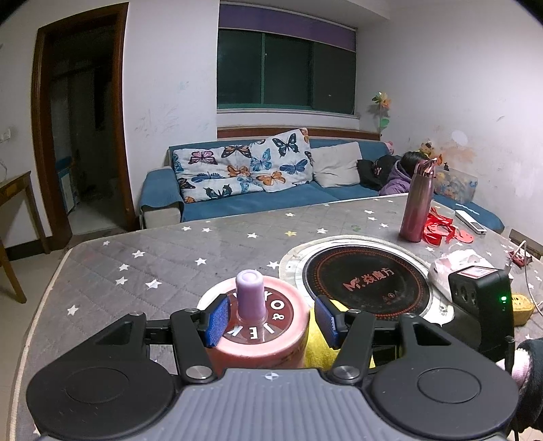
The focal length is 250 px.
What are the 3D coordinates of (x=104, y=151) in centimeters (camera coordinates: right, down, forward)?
(-267.3, -138.2, 315.2)

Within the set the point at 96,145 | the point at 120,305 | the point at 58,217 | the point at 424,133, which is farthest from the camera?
the point at 96,145

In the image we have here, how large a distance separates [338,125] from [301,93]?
0.61 meters

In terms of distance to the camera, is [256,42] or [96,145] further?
[96,145]

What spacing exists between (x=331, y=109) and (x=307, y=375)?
11.062 ft

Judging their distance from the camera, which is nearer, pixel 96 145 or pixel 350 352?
pixel 350 352

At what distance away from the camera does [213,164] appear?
1800mm

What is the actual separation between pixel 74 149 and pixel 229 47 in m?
2.87

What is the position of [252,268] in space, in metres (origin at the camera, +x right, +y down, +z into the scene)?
(-0.039, 0.053, 0.447)

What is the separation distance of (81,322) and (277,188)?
5.688 feet

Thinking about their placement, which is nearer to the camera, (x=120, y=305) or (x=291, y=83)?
(x=120, y=305)

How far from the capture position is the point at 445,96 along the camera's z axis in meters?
1.79

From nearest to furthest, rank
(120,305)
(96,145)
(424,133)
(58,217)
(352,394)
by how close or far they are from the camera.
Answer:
(352,394)
(120,305)
(58,217)
(424,133)
(96,145)

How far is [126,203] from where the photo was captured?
1873mm

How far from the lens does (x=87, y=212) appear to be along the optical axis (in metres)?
2.51

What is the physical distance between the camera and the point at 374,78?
8.272ft

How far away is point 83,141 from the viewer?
9.685 ft

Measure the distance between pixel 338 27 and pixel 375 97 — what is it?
3.811 ft

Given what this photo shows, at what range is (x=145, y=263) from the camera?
17.55 inches

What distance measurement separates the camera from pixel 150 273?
1.373 feet

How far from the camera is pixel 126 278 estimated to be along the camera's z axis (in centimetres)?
40.0

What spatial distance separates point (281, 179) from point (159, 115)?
1.15 metres

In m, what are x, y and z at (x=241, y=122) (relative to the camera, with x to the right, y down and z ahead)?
(-0.340, -1.231, 2.452)
